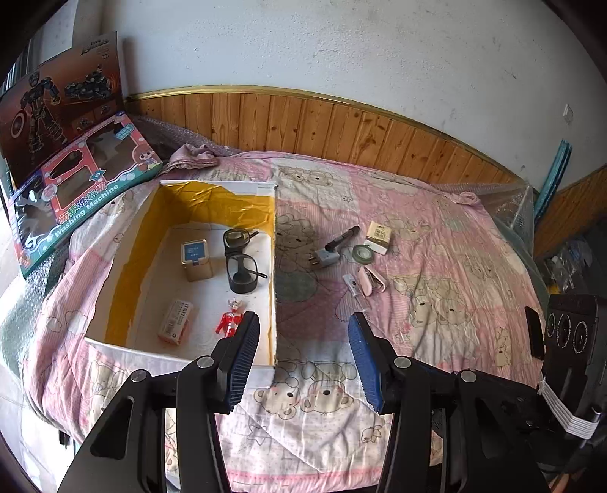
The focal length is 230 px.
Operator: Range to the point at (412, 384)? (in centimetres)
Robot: 6 centimetres
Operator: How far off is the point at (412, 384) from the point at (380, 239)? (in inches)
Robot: 18 inches
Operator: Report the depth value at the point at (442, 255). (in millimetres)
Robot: 532 millimetres
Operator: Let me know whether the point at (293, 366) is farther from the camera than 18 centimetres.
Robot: Yes
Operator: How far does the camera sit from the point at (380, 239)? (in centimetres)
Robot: 49 centimetres
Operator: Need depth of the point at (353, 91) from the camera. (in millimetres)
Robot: 546 millimetres
